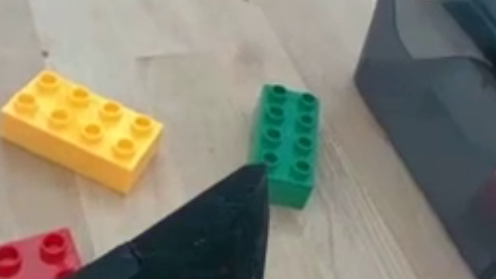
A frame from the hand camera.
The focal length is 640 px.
One statement says the yellow brick at [62, 122] is right of the image centre; another says it is left. Which should be rejected, the second or the first?
the first
To slide the yellow brick at [62, 122] away from the centre of the photo, which side of it should you push on, right or left?
right
